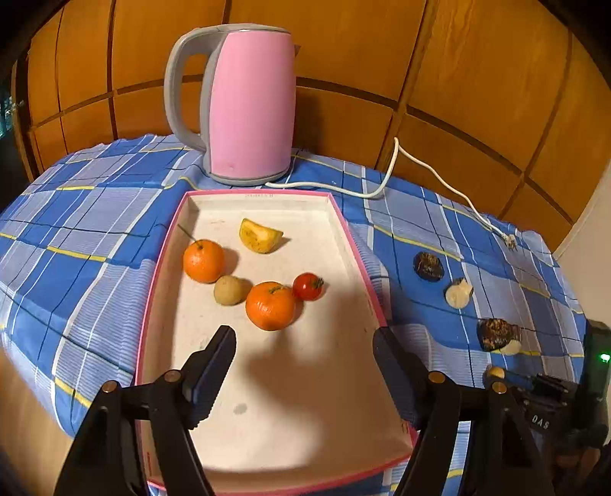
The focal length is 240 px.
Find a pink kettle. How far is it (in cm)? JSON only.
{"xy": [248, 107], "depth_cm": 24.3}
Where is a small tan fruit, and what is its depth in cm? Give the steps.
Pixel: (229, 291)
Opposite edges: (228, 275), (228, 305)
Size in pixels = 305 - 275 = 30 px
True size ≈ 2.5 cm
Distance = focal length * true size / size in pixels = 240 * 2.5 / 30 = 20.0 cm
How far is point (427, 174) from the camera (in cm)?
44.7
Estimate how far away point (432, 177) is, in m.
0.447
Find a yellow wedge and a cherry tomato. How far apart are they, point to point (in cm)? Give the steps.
Yellow wedge: pixel (260, 235), depth ≈ 22.6 cm
Cherry tomato: pixel (307, 286), depth ≈ 19.9 cm
Difference across the image ≈ 6.6 cm
Depth difference = 22.6 - 19.9 = 2.7 cm
Total distance = sqrt(difference across the image^2 + depth difference^2) = sqrt(6.6^2 + 2.7^2) = 7.1 cm
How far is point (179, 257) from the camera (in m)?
0.219
